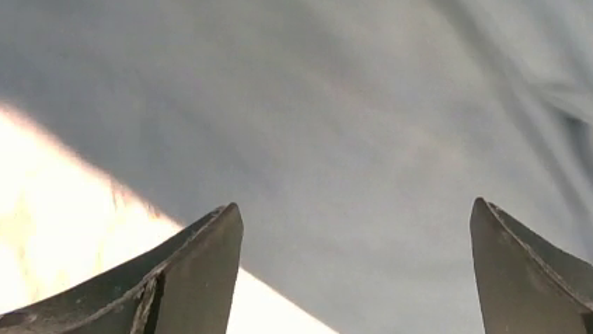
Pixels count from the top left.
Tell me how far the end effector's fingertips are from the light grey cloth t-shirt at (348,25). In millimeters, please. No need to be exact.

93 mm

